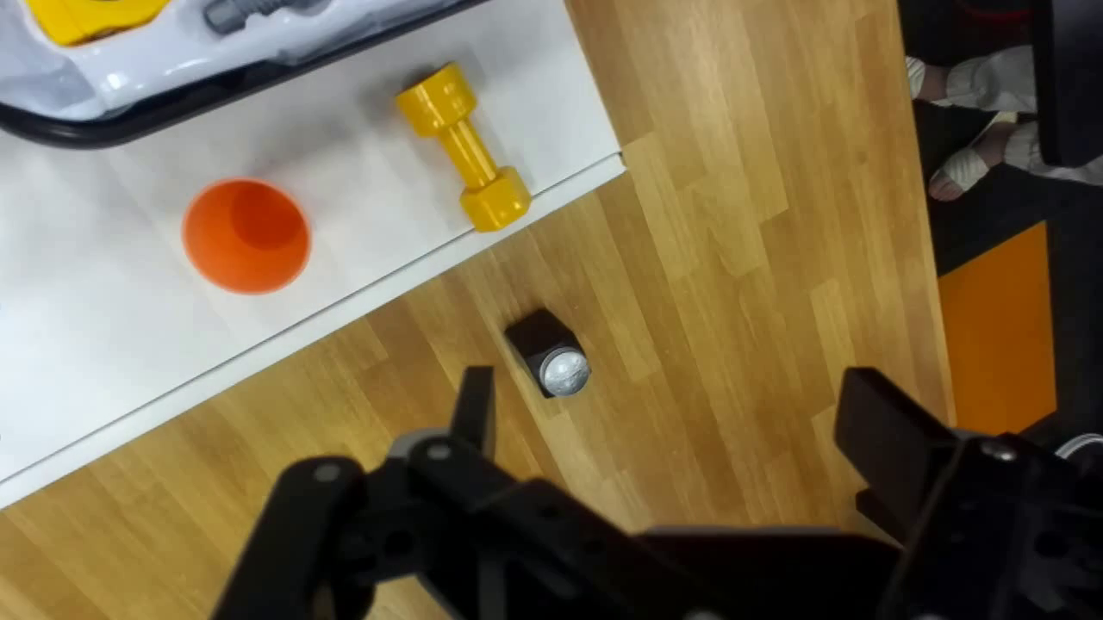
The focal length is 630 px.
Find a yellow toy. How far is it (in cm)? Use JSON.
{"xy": [438, 104], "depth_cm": 24.6}
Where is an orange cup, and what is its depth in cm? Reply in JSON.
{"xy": [246, 231], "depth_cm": 26.2}
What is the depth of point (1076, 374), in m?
2.08
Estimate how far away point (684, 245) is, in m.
0.46
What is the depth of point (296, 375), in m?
0.40
